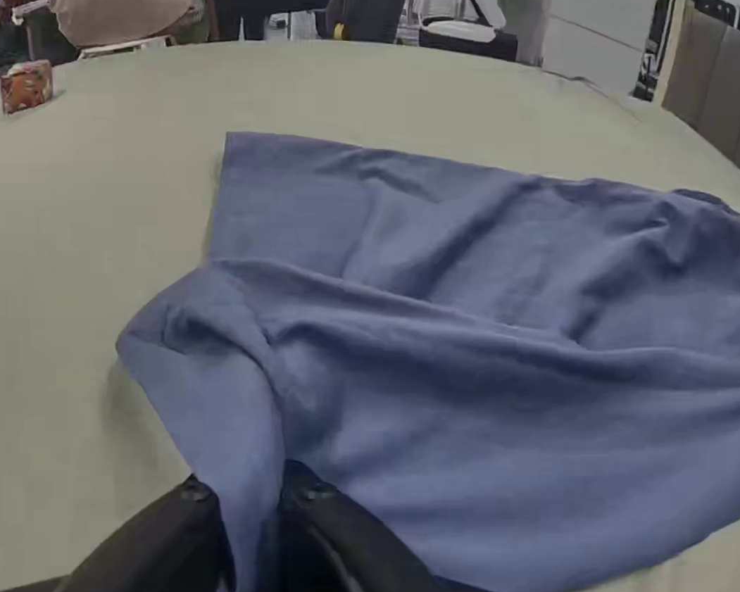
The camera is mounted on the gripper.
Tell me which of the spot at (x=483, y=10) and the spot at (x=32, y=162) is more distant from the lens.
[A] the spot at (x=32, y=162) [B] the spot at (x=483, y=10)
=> B
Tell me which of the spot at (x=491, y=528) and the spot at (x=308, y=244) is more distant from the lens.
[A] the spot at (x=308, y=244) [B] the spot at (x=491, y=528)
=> A
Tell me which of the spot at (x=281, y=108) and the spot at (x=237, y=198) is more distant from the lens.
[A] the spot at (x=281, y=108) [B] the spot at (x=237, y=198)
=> A
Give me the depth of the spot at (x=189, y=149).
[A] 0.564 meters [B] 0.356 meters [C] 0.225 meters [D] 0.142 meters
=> B
